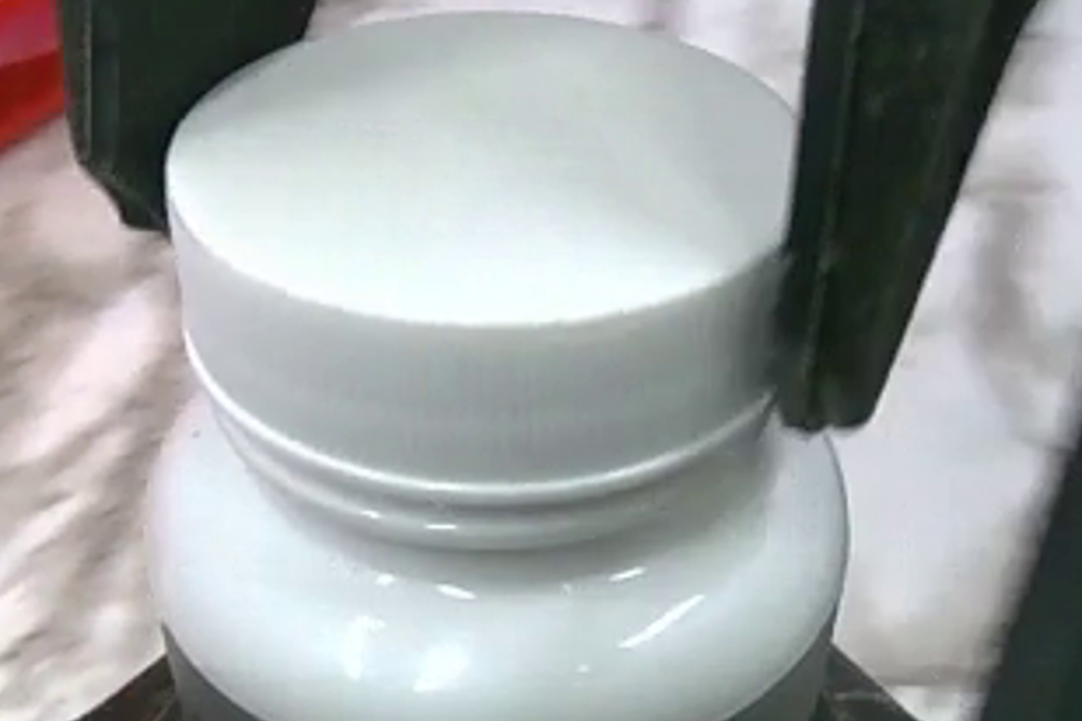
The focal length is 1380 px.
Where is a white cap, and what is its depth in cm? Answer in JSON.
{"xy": [477, 243], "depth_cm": 7.2}
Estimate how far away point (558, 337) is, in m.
0.068
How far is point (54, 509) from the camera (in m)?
0.412
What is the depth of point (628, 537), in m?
0.080
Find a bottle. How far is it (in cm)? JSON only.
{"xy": [502, 551], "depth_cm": 7.8}
